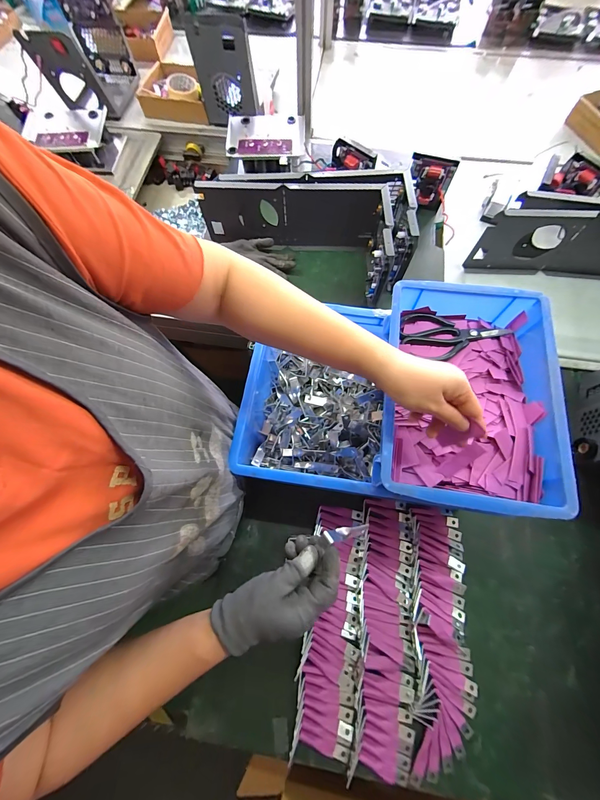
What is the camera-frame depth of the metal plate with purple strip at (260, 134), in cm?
76.4
